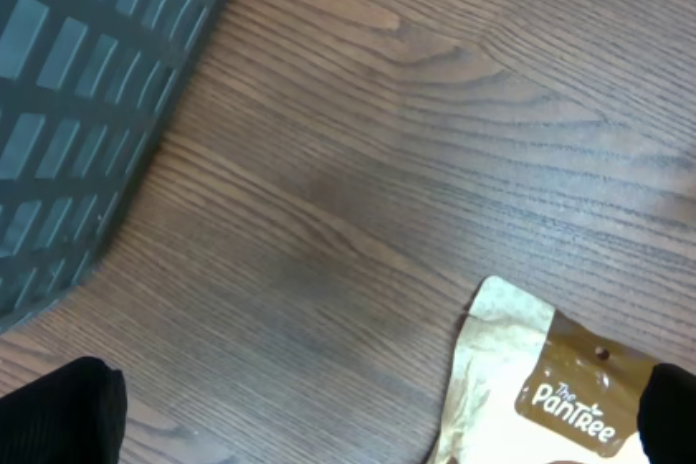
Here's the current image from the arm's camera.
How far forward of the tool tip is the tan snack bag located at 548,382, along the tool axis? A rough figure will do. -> 15cm
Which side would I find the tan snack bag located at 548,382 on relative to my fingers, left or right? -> Right
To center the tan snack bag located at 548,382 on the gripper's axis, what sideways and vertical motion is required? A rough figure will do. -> Right: 10cm; down: 14cm
